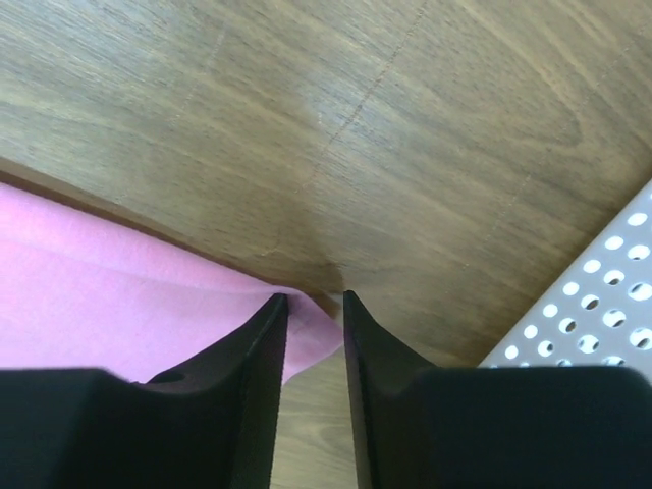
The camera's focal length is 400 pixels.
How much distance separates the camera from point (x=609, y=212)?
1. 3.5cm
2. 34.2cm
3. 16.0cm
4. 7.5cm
3.

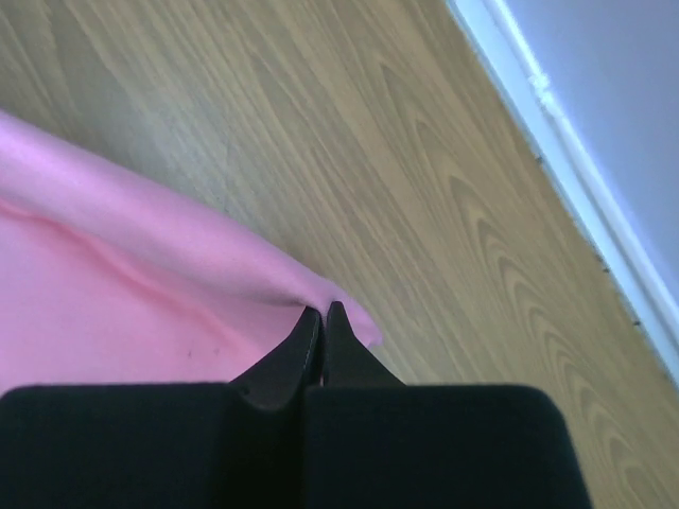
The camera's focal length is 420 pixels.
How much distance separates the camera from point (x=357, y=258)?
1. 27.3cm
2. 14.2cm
1.

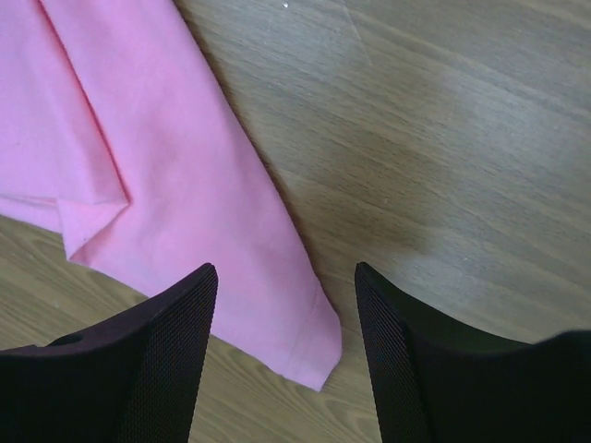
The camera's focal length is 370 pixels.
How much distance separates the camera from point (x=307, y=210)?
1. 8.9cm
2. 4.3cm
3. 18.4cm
3.

